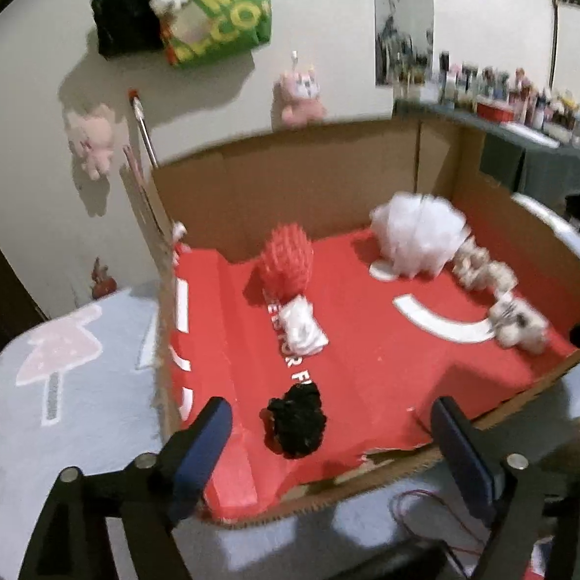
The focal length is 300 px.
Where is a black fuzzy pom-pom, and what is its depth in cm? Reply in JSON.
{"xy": [298, 417], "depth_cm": 17.5}
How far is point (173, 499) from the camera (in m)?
0.061
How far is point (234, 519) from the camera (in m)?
0.130
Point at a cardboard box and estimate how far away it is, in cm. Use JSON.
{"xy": [323, 178], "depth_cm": 28.6}
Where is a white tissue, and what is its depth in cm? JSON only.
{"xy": [306, 339], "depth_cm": 22.8}
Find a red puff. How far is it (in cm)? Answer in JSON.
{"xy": [287, 255], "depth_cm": 24.6}
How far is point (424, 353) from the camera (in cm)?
23.4
